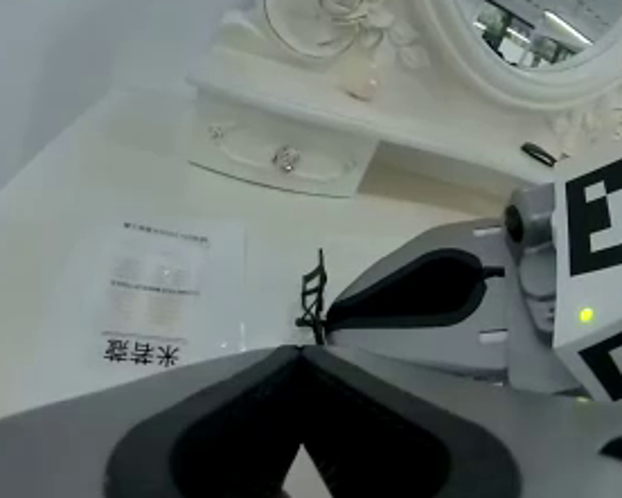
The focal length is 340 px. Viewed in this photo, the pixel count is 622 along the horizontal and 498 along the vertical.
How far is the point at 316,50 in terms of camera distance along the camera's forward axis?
1.092 ft

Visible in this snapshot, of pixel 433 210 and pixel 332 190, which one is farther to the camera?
pixel 433 210

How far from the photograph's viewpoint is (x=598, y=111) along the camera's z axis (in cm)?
42.2

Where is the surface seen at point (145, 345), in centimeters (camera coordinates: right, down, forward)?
(-8.5, 5.3, 16.8)

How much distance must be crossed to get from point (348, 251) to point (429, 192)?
0.677 ft

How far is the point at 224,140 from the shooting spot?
279mm

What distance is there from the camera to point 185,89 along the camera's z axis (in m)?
0.375

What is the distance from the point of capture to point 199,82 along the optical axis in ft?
0.784

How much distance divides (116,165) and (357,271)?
0.727 feet

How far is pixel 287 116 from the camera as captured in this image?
0.259 metres

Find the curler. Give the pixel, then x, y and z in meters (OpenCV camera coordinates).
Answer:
[312,291], at (0.001, 0.029, 0.232)

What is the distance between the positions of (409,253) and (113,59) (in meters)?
0.403

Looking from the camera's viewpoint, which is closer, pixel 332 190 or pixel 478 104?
pixel 332 190

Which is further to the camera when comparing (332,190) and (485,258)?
(332,190)

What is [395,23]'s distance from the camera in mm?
325

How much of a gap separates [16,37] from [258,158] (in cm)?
37.5

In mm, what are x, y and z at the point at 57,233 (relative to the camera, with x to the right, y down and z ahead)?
(-165, -5, 192)

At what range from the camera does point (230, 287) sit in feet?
0.707
